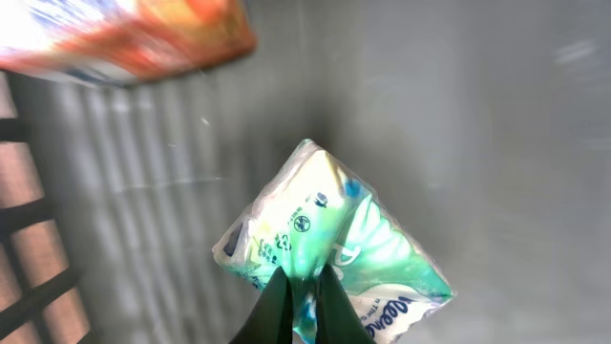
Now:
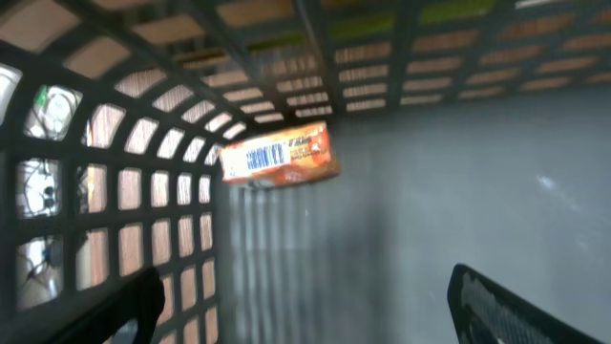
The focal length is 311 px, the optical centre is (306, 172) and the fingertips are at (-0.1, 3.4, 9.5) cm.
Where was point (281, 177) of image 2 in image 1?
[137, 56]
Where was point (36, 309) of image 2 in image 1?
out of view
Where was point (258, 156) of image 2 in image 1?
[62, 3]
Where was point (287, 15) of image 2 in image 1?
out of view
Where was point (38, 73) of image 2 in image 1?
out of view
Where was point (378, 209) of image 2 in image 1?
[325, 107]
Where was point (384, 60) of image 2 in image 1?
out of view
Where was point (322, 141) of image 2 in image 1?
out of view
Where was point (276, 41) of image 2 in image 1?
out of view
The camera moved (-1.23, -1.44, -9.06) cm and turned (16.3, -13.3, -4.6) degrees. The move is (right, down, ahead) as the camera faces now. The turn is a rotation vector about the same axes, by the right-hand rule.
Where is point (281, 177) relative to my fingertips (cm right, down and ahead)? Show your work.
Match in image 1: (137, 56)
Lens distortion: small
Without the rotation = (137, 56) rotated by (-16.3, 13.3, 4.6) degrees = (234, 147)
Disparity in x = 234 - 281 = -47 px
Pixels from centre = 234 - 306 = -72 px
Depth = (focal length × move right - pixels from centre × move ahead) / disparity = (311 × (-1.23) - (-72) × (-9.06)) / (-47) = (-382.53 - 652.32) / (-47) = -1034.85 / (-47) = 22.0 cm
Right of the camera = (x - centre x) × depth / focal length = (281 - 306) × 22.0 / 311 = -1.8 cm
Down from the camera = (y - centre y) × depth / focal length = (177 - 172) × 22.0 / 311 = 0.4 cm
Offset = (right, down, depth) - fingertips = (-1.8, 0.4, 22.0) - (-0.1, 3.4, 9.5) = (-1.7, -3.0, 12.5) cm
If I closed now, would that point be between the fingertips? no
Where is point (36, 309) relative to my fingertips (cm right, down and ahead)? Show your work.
Match in image 1: out of view, so can't triangulate
Estimated depth ≈ 11.9 cm
Right of the camera = (x - centre x) × depth / focal length = (36 - 306) × 11.9 / 311 = -10.3 cm
Down from the camera = (y - centre y) × depth / focal length = (309 - 172) × 11.9 / 311 = 5.2 cm
Offset = (right, down, depth) - fingertips = (-10.3, 5.2, 11.9) - (-0.1, 3.4, 9.5) = (-10.2, 1.8, 2.4) cm
If I closed now, would that point be between the fingertips? no
